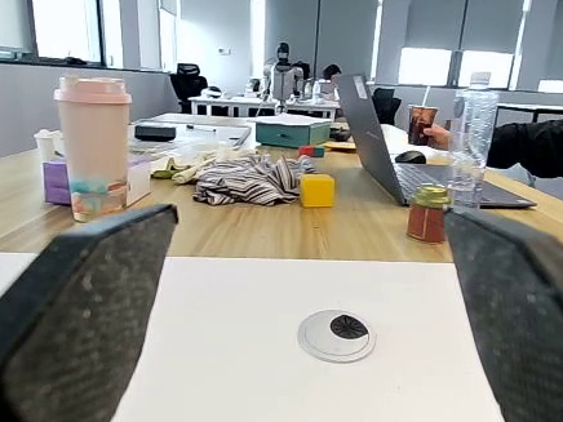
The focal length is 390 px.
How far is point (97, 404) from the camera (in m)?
0.07
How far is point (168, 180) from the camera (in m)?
0.70
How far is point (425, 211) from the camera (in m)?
0.49
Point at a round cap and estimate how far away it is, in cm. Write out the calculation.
Location: (74, 89)
Opposite edges: (56, 89), (125, 91)
Size in the image = sqrt((125 - 56)^2 + (91 - 89)^2) = 69 px
Real size: about 7.8 cm
Distance = focal length * real size / size in the image = 390 * 7.8 / 69 = 44.1 cm
